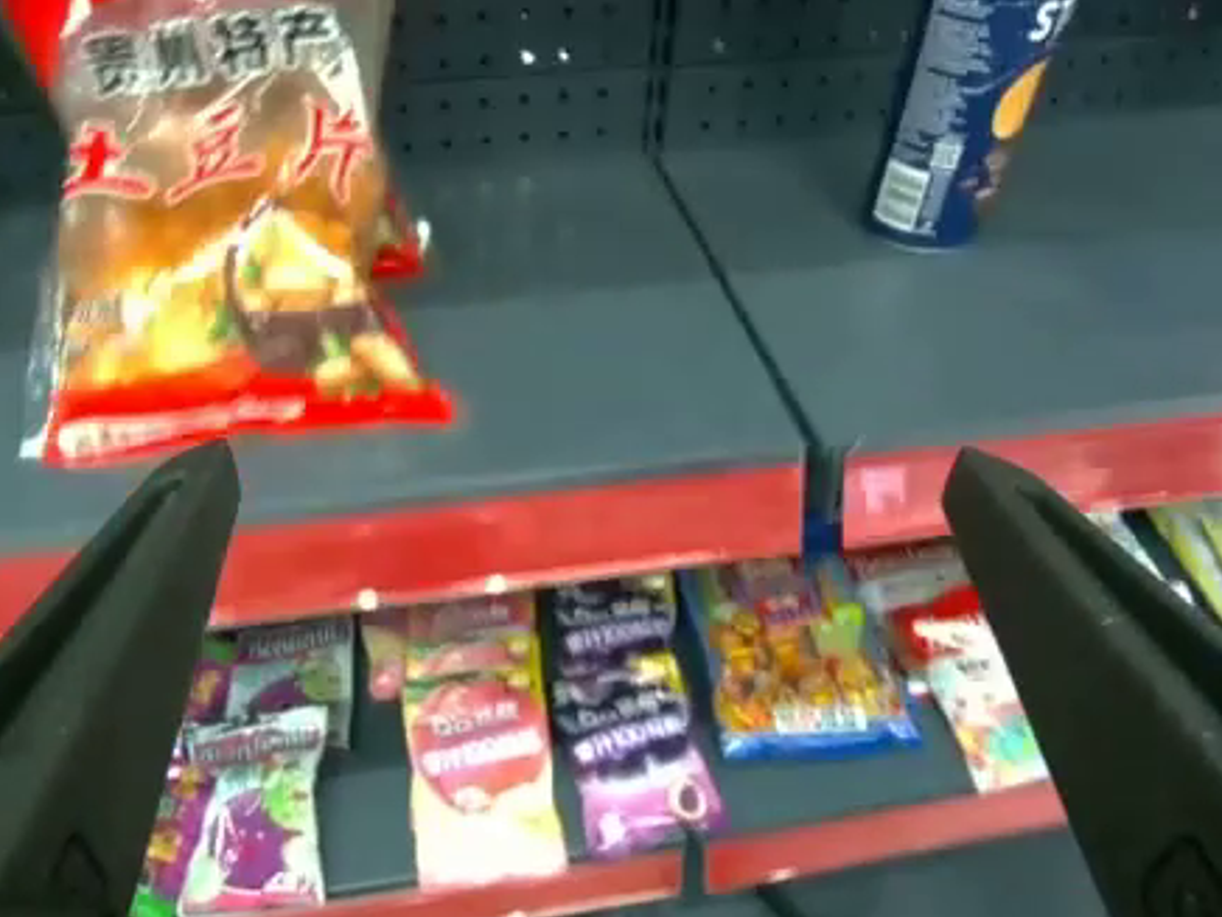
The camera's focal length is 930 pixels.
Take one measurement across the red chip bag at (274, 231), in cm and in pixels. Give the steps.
Actual size ≈ 16.9 cm
Edge pixels: (60, 231), (410, 231)
Size in the image = 410 - 60 = 350 px
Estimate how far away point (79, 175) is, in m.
0.395
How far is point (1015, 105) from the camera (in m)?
0.458
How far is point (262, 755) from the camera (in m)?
0.701
